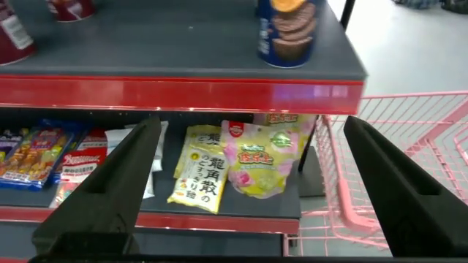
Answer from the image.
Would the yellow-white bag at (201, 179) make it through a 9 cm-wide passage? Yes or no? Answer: No
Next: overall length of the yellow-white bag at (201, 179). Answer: 17.4 cm
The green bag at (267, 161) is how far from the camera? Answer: 52.8 cm
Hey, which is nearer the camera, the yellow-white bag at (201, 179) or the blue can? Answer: The blue can
